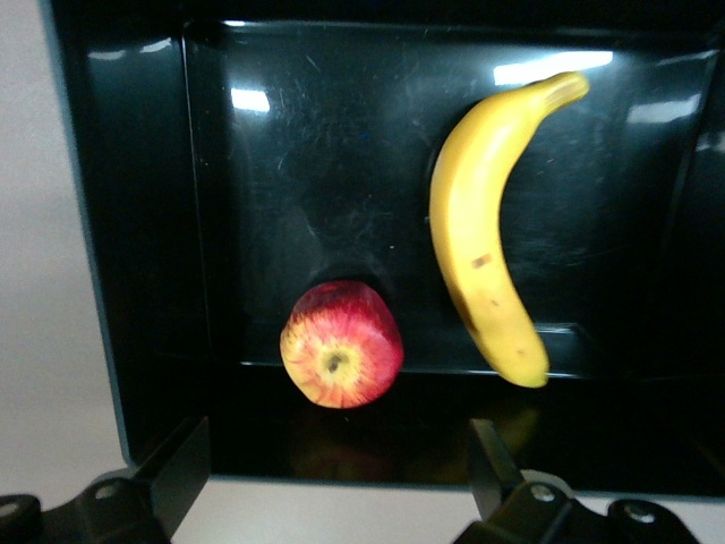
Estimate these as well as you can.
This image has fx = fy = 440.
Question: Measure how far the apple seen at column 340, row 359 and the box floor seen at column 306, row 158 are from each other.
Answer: 123 mm

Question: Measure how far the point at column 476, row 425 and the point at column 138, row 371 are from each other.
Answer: 173 mm

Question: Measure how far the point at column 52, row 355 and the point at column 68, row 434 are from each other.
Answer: 72 mm

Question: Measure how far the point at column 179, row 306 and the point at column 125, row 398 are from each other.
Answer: 65 mm

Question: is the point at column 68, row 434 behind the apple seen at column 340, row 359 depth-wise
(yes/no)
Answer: yes

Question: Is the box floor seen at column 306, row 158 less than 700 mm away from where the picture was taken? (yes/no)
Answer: yes

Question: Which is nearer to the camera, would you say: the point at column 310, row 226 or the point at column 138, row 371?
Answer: the point at column 138, row 371

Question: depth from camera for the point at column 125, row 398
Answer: 214 mm

